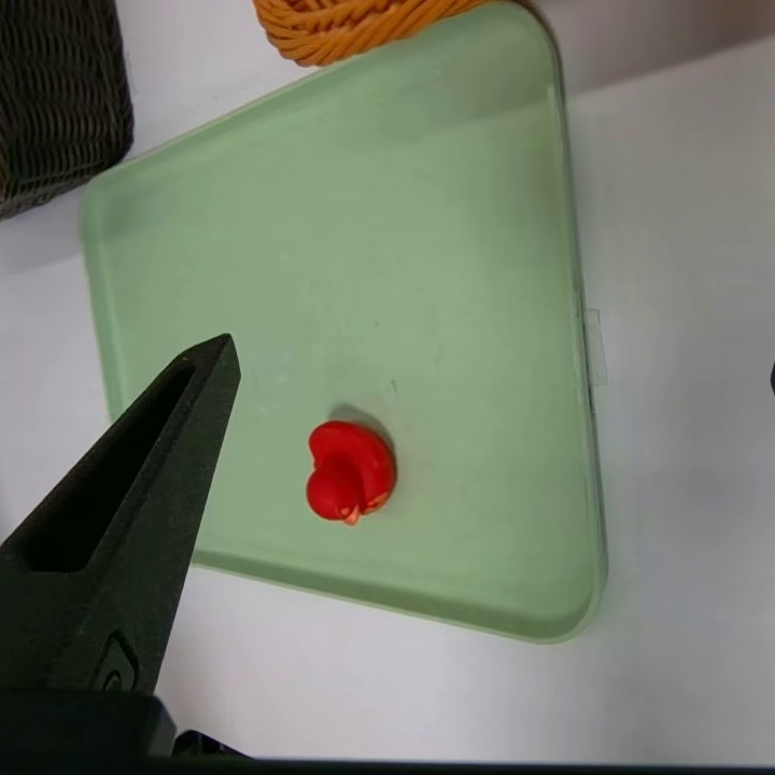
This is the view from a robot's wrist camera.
The distance from the green tray at (343, 227) to the red rubber duck at (353, 459) is twelve centimetres.
The real-world width of the red rubber duck is close to four centimetres.
The camera sees the red rubber duck at a depth of thirty-four centimetres.
